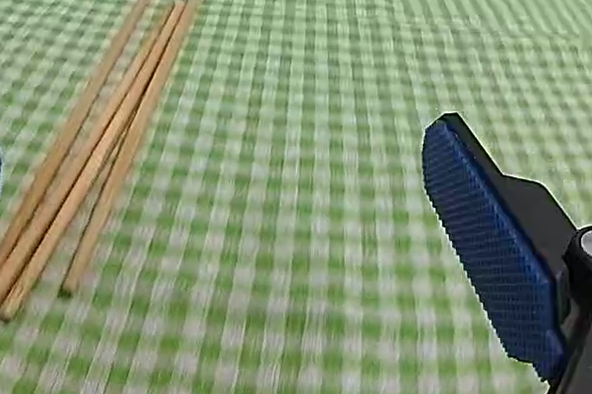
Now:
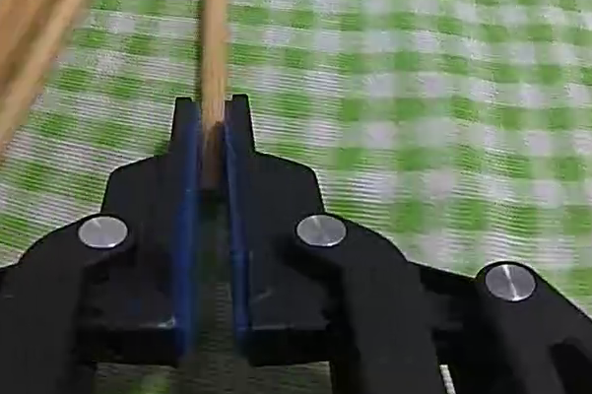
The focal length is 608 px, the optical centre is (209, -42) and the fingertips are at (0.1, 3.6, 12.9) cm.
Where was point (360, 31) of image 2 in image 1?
[271, 249]
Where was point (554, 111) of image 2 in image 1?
[405, 316]
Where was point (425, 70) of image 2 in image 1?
[313, 284]
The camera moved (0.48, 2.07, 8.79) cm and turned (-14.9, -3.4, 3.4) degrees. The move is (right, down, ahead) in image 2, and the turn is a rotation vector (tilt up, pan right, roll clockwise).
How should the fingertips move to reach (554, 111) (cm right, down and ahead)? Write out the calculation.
Same point in image 1: (405, 316)
Lens distortion: too large to triangulate
Depth by eye ≈ 12.8 cm
Right of the camera ≈ 8.4 cm
Down from the camera ≈ 3.8 cm
Offset = (right, down, depth) - fingertips = (8.4, 3.8, 12.8) - (0.1, 3.6, 12.9) = (8.3, 0.2, -0.1) cm
Between the fingers? no
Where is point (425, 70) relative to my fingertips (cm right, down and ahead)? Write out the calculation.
Same point in image 1: (313, 284)
Lens distortion: large, but it mostly cancels out here
Corrected for the turn = (313, 284) rotated by (14.9, 3.4, -3.4) degrees = (352, 97)
Disparity in x = 352 - 425 = -73 px
Pixels from centre = 352 - 209 = 143 px
Depth = (focal length × move right - pixels from centre × move ahead) / disparity = (608 × 0.48 - 143 × 8.79) / (-73) = (291.84 - 1256.97) / (-73) = -965.13 / (-73) = 13.2 cm
Right of the camera ≈ 5.0 cm
Down from the camera ≈ 2.6 cm
Offset = (right, down, depth) - fingertips = (5.0, 2.6, 13.2) - (0.1, 3.6, 12.9) = (4.9, -1.0, 0.3) cm
Between the fingers? maybe
